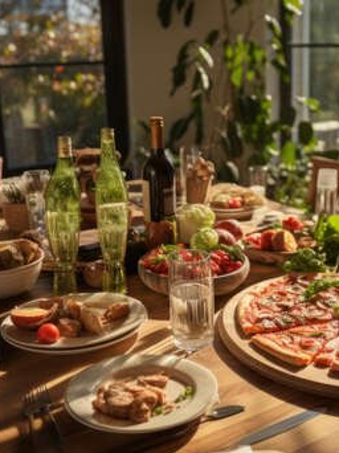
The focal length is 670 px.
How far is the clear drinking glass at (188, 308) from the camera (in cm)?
135.3
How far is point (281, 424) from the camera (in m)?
1.077
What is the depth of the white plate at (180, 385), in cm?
116.1
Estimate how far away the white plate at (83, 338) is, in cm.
137.3
